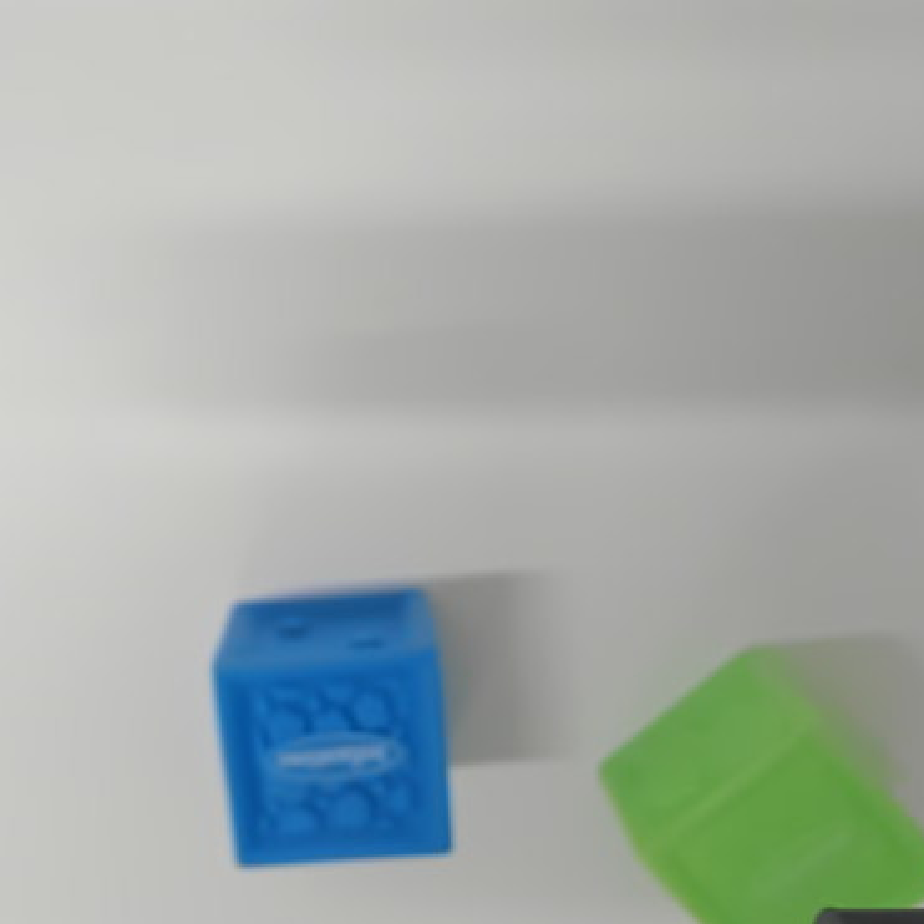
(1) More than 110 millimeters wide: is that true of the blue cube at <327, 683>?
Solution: No.
